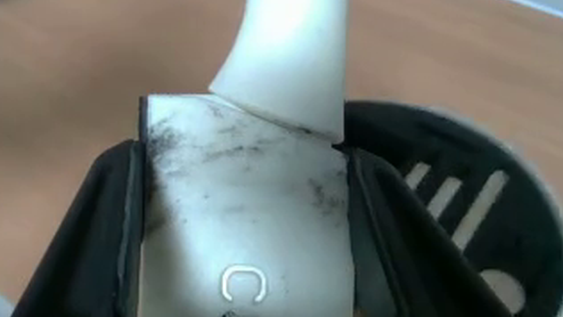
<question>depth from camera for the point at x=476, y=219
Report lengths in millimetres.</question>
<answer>259 millimeters</answer>
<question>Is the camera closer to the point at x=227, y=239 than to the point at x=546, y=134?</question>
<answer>Yep</answer>
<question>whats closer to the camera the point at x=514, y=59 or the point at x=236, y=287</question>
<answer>The point at x=236, y=287</answer>
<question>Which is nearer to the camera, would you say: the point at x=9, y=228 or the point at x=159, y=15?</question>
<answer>The point at x=9, y=228</answer>
